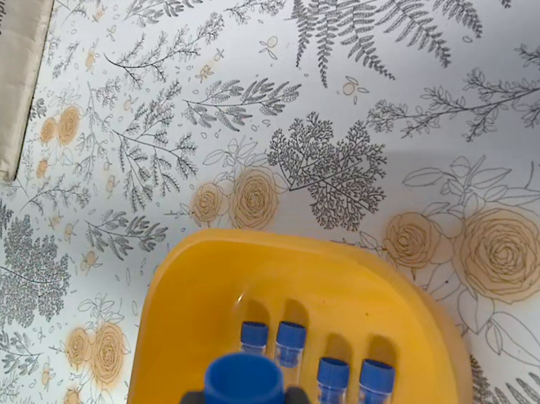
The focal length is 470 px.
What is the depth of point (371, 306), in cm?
24.2
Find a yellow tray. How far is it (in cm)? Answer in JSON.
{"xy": [232, 276], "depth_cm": 27.6}
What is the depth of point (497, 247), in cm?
21.6
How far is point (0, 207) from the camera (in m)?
0.542
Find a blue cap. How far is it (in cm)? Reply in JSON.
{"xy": [241, 384], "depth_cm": 8.6}
